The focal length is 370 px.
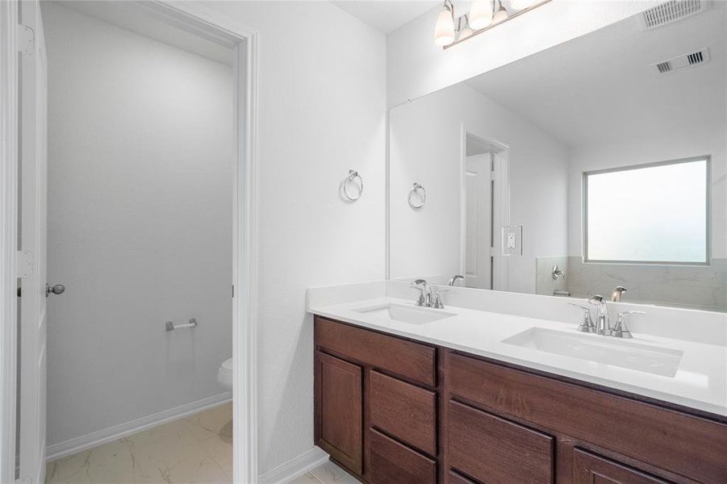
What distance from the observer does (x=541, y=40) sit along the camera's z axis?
1.63 meters

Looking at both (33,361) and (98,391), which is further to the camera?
(98,391)

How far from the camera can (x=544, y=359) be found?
1.10 meters

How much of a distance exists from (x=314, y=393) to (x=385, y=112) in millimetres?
1686

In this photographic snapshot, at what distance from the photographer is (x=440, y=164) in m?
2.13

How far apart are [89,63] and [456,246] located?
7.70 feet

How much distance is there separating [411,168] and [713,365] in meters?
1.60

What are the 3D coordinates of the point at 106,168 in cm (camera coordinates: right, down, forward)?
(-154, -44, 223)

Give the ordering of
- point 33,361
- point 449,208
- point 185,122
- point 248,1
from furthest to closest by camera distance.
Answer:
point 185,122 > point 449,208 > point 248,1 > point 33,361

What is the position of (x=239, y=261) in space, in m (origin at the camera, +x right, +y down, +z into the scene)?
(-0.56, 0.09, 1.69)

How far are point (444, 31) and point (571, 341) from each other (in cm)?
152

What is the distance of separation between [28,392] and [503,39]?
96.0 inches

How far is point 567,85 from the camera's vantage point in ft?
5.25

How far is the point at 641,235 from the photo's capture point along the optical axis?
1.41 metres

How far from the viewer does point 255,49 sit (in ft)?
5.65

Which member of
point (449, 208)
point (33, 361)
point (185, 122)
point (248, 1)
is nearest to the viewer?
point (33, 361)

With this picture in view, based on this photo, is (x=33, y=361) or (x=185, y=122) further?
(x=185, y=122)

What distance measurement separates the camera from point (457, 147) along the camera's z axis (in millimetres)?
2029

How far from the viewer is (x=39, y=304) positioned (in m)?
1.49

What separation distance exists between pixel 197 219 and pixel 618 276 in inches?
97.7

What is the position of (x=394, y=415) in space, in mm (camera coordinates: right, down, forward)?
(125, 709, 1522)

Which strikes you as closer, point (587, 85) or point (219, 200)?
point (587, 85)

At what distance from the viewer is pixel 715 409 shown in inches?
32.2
